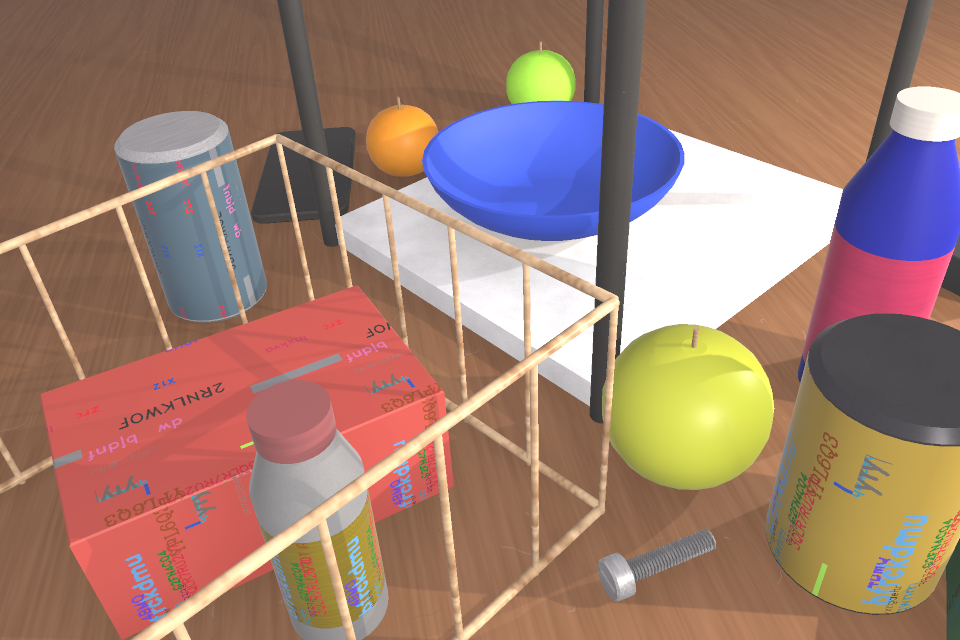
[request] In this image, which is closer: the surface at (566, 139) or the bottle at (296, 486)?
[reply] the bottle at (296, 486)
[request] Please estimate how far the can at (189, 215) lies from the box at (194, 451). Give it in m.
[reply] 0.185 metres
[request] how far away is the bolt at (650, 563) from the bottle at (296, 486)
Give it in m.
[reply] 0.162 metres
